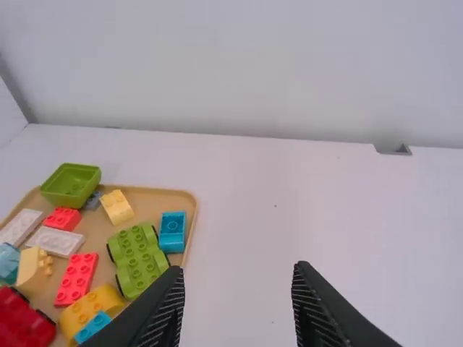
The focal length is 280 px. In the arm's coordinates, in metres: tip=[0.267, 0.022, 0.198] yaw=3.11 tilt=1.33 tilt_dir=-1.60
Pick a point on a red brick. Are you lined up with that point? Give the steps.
Red brick: at (76, 279)
Going straight down, the gripper lands: below the image
Error right in the image ≈ -0.191 m
Error up in the image ≈ 0.125 m
Image right, in the arm's axes = (cos(yaw), sin(yaw)) = (cos(3.11), sin(3.11)) = (-1.000, 0.032)
Image up, in the arm's axes = (-sin(yaw), cos(yaw)) = (-0.032, -1.000)
Move = error right * image right + error up * image up = -0.191 * (-1.000, 0.032) + 0.125 * (-0.032, -1.000) = (0.187, -0.131) m
New position = tip + move = (0.267, 0.022) + (0.187, -0.131) = (0.454, -0.109) m
Distance to move = sqrt(0.187^2 + (-0.131)^2) = 0.228 m
Lined up (within 0.02 m)? 0.228 >= 0.02, so no
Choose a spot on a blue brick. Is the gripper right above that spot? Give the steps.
Blue brick: at (172, 231)
Going straight down, the gripper lands: below the image
Error right in the image ≈ -0.086 m
Error up in the image ≈ 0.186 m
Image right, in the arm's axes = (cos(yaw), sin(yaw)) = (cos(3.11), sin(3.11)) = (-1.000, 0.032)
Image up, in the arm's axes = (-sin(yaw), cos(yaw)) = (-0.032, -1.000)
Move = error right * image right + error up * image up = -0.086 * (-1.000, 0.032) + 0.186 * (-0.032, -1.000) = (0.080, -0.189) m
New position = tip + move = (0.267, 0.022) + (0.080, -0.189) = (0.347, -0.167) m
Distance to move = sqrt(0.080^2 + (-0.189)^2) = 0.205 m
Lined up (within 0.02 m)? 0.205 >= 0.02, so no
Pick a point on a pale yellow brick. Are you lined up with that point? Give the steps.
Pale yellow brick: at (116, 206)
Going straight down, the gripper lands: below the image
Error right in the image ≈ -0.173 m
Error up in the image ≈ 0.230 m
Image right, in the arm's axes = (cos(yaw), sin(yaw)) = (cos(3.11), sin(3.11)) = (-1.000, 0.032)
Image up, in the arm's axes = (-sin(yaw), cos(yaw)) = (-0.032, -1.000)
Move = error right * image right + error up * image up = -0.173 * (-1.000, 0.032) + 0.230 * (-0.032, -1.000) = (0.166, -0.236) m
New position = tip + move = (0.267, 0.022) + (0.166, -0.236) = (0.433, -0.214) m
Distance to move = sqrt(0.166^2 + (-0.236)^2) = 0.289 m
Lined up (within 0.02 m)? 0.289 >= 0.02, so no
